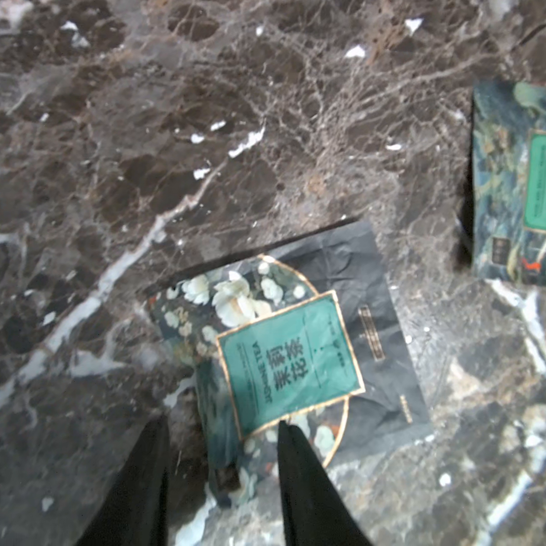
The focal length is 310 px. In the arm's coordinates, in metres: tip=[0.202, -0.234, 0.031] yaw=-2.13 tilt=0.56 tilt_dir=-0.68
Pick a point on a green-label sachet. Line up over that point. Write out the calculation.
Green-label sachet: pixel (290, 358)
Going straight down, the gripper lands at: (232, 417)
Offset right in the picture ≈ 0.022 m
Offset up in the picture ≈ 0.020 m
Picture right, in the arm's axes = (cos(yaw), sin(yaw)) = (cos(-2.13), sin(-2.13)) = (-0.531, -0.848)
Picture up, in the arm's axes = (-sin(yaw), cos(yaw)) = (0.848, -0.531)
Move = offset right · picture right + offset up · picture up = 0.022 · (-0.531, -0.848) + 0.020 · (0.848, -0.531) = (0.005, -0.029) m
Target = tip + move = (0.202, -0.234) + (0.005, -0.029) = (0.207, -0.263) m
Length of the move = √(0.005² + (-0.029)²) = 0.029 m
Lined up to begin with (within 0.02 m)? 0.029 ≥ 0.02, so no
